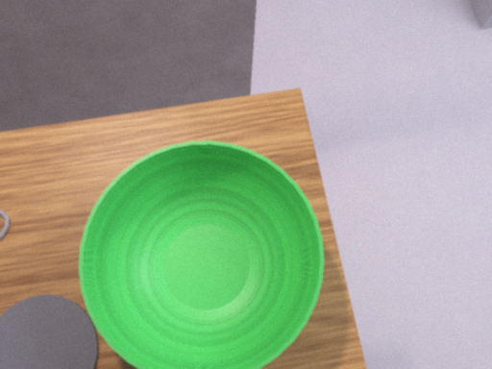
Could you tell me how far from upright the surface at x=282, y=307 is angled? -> 36°.
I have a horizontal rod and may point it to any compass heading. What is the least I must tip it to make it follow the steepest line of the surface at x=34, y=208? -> 0°.
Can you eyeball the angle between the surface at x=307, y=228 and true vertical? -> 17°.
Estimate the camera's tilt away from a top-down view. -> 18°.
